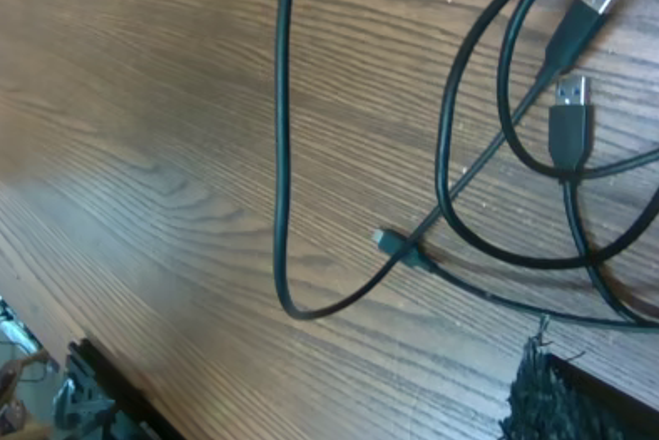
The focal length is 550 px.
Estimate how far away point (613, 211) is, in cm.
23.5
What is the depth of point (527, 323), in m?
0.26
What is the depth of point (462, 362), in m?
0.28
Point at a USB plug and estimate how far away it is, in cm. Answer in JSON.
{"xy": [571, 111], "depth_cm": 23.7}
